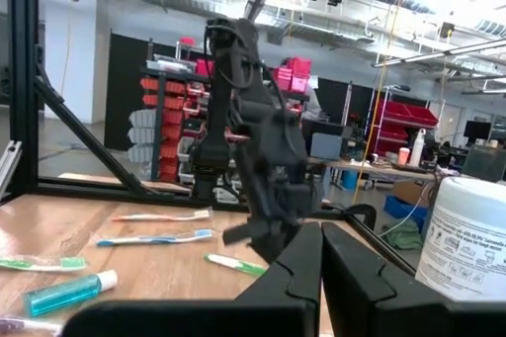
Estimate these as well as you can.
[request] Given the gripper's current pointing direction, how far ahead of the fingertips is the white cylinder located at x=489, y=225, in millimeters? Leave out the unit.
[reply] 170
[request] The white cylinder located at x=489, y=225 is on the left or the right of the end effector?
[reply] right
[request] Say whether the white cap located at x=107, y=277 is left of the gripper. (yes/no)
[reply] Yes.
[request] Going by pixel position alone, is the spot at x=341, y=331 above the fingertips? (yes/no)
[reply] No.
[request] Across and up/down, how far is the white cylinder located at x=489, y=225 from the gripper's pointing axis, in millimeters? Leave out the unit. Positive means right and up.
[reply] (179, -90)
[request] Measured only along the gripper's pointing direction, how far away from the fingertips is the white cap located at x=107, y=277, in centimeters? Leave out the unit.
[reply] 23.2
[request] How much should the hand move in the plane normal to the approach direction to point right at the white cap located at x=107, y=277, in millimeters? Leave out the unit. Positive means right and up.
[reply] (-236, -196)
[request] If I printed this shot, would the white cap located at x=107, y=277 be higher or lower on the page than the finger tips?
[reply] Lower.
